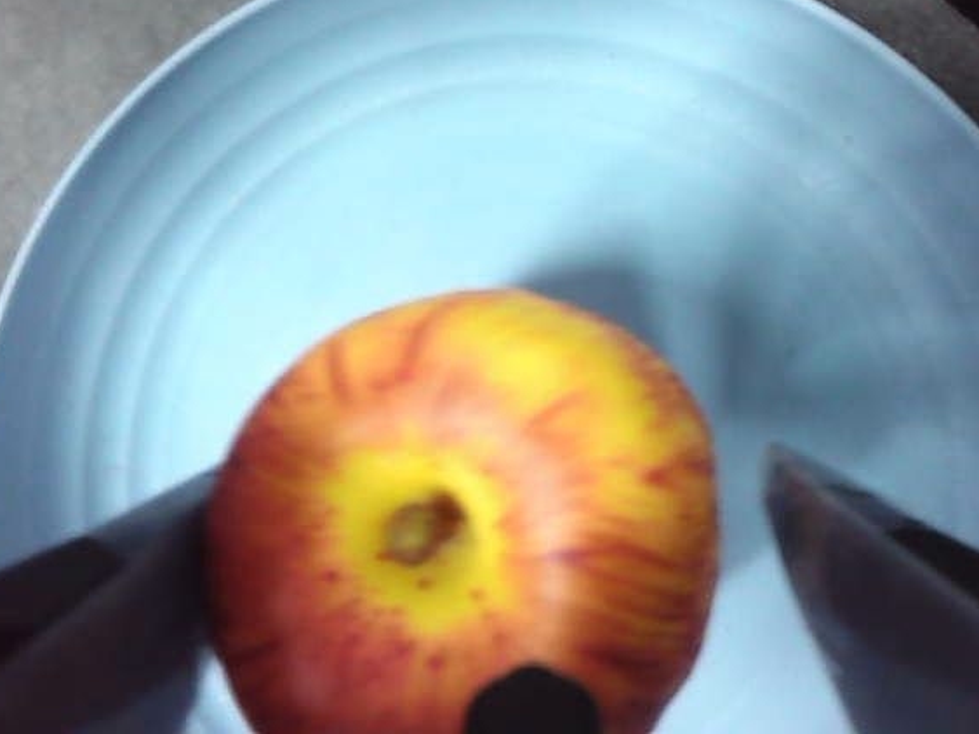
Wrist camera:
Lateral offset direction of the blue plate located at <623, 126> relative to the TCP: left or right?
Right.
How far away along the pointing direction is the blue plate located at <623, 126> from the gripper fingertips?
3.8 cm.
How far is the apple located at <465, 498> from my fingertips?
4.7 cm.
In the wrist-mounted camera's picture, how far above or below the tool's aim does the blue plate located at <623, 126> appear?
5.2 cm up.
